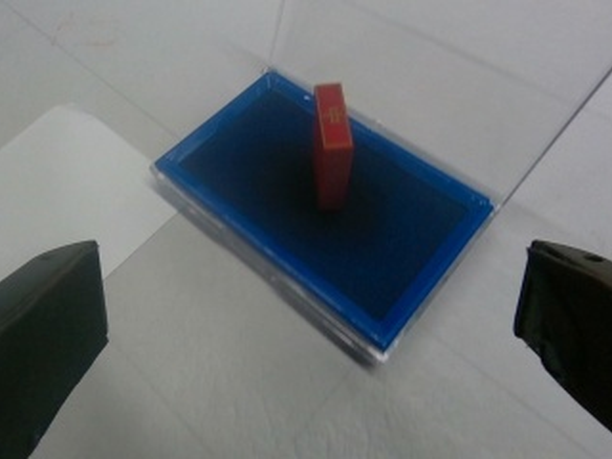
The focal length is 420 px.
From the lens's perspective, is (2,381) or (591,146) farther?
(591,146)

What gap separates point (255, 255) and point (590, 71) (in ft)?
0.72

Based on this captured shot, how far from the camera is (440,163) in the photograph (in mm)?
216

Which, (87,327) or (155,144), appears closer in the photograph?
(87,327)

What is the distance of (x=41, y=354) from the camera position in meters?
0.07

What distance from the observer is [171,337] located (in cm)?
17.0

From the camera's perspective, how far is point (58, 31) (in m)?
0.27

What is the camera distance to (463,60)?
9.90 inches

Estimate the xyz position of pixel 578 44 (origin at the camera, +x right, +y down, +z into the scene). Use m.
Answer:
(0.160, -0.109, 0.259)

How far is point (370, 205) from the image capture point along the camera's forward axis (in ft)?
0.61

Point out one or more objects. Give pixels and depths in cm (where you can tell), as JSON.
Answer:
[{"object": "small red block", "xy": [331, 144], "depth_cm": 14.6}, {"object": "shallow blue tray", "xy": [249, 220], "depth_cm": 17.9}, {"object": "clear lid", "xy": [458, 65]}]

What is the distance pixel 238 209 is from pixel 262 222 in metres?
0.01

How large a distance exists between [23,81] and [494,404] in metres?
0.30

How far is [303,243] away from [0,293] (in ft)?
0.40

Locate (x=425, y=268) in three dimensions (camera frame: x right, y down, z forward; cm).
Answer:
(4.7, 1.6, 17.1)

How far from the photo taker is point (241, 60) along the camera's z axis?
0.826ft

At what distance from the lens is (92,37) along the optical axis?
0.26 meters

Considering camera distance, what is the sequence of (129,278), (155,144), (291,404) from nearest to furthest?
(291,404), (129,278), (155,144)
